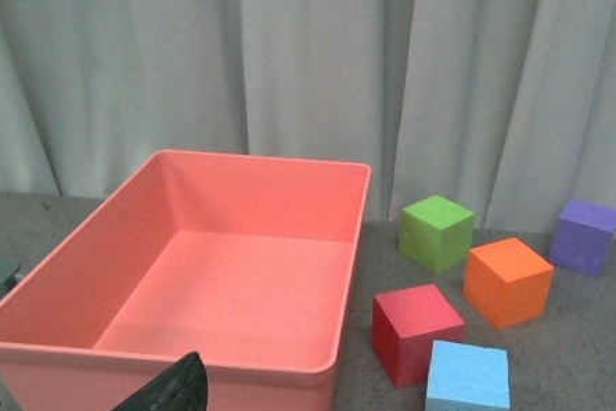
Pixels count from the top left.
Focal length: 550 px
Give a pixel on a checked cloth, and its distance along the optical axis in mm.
no checked cloth in view
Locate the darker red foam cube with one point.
(415, 332)
